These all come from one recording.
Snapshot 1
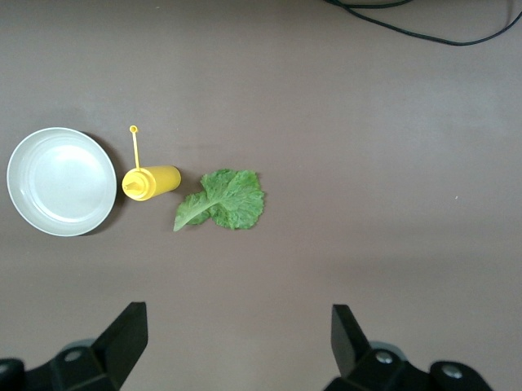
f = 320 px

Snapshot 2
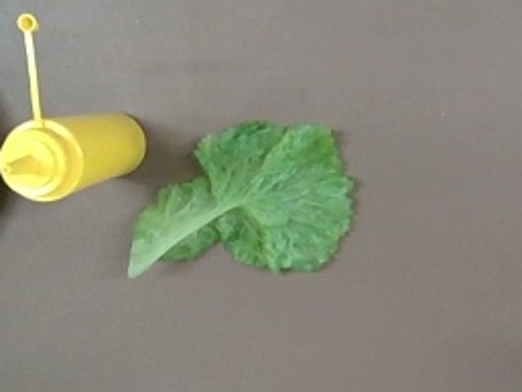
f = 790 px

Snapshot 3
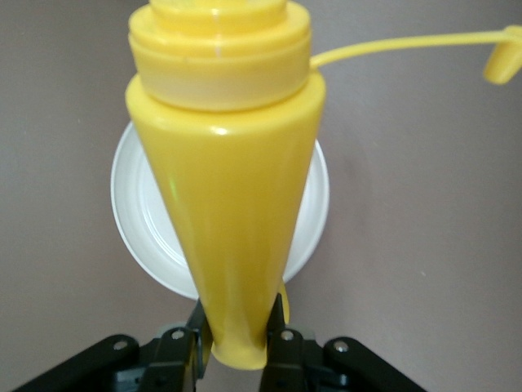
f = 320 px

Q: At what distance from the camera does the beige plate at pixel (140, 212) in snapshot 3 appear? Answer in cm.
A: The beige plate at pixel (140, 212) in snapshot 3 sits about 30.0 centimeters away.
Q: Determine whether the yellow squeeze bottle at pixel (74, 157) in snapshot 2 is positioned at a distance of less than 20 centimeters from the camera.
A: Nope.
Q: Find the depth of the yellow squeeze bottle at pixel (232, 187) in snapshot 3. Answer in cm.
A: The camera is 6.8 centimeters from the yellow squeeze bottle at pixel (232, 187) in snapshot 3.
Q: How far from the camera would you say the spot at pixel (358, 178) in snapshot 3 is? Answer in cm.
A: About 28.1 centimeters from the camera.
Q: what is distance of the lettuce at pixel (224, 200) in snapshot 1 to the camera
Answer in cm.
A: Around 56.9 centimeters.
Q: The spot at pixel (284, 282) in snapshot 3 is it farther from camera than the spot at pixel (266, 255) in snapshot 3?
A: Yep.
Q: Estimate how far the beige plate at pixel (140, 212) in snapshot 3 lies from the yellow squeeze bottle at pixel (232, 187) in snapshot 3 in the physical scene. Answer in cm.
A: The distance is about 25.8 centimeters.
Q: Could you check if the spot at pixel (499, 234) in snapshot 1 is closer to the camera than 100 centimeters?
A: Yep.
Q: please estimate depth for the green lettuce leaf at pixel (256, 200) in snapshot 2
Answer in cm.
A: I'd say 57.3 centimeters.
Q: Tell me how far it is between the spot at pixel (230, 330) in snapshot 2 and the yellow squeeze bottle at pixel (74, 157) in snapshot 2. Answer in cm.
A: About 21.0 centimeters, straight-line.
